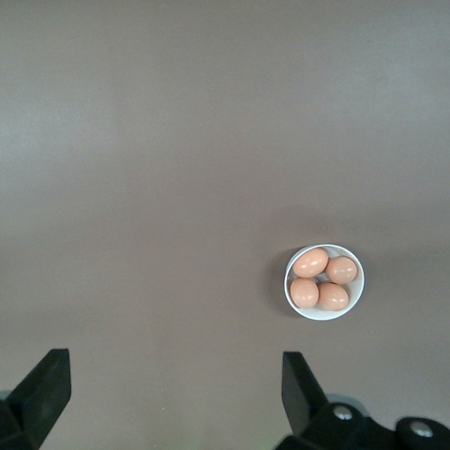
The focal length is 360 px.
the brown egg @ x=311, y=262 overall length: 5.7 cm
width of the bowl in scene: 11.7 cm
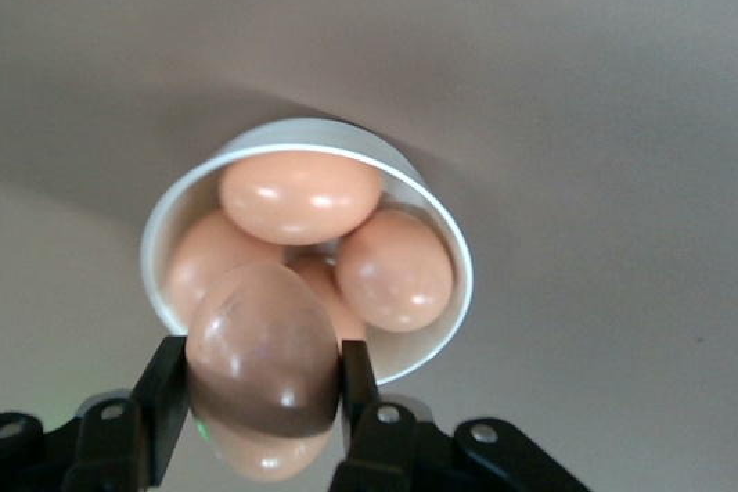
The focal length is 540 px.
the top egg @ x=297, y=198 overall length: 5.6 cm
